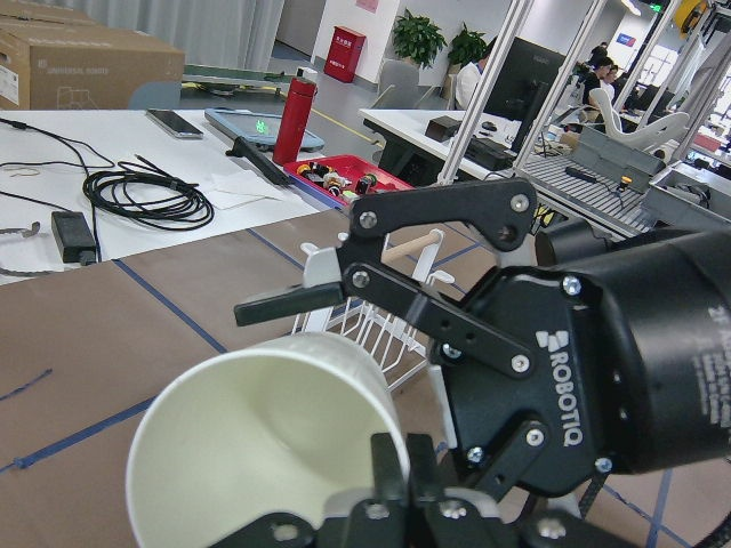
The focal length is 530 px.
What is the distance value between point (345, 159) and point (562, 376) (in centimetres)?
138.7

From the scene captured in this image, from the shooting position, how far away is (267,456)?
20.9 cm

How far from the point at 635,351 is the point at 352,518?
9.6cm

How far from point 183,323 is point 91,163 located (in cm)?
60.4

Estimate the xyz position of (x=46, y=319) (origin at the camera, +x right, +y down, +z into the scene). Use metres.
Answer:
(-0.354, 0.047, 0.581)

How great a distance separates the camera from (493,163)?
202.7 cm

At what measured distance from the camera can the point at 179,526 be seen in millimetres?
168

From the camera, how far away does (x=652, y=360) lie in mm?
152

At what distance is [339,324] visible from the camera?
2.463 ft

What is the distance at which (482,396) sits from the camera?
17.6cm

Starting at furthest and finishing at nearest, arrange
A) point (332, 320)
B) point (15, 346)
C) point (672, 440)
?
point (332, 320) > point (15, 346) > point (672, 440)

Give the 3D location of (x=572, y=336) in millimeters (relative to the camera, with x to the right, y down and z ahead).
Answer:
(66, 19, 171)

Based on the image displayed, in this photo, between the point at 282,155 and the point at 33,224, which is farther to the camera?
the point at 282,155

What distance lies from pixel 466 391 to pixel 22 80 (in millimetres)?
2940

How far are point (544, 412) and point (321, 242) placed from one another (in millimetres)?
787

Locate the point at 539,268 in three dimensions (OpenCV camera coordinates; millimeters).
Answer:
(56, -2, 174)

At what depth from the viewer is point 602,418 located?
6.79 inches

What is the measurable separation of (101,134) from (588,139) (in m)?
1.910

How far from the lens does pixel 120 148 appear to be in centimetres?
116.2

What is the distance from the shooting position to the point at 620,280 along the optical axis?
16.4 centimetres

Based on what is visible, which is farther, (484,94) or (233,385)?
(484,94)

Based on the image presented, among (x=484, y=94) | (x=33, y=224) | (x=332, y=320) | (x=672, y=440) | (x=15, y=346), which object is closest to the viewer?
(x=672, y=440)

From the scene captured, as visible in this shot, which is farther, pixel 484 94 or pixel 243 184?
pixel 484 94
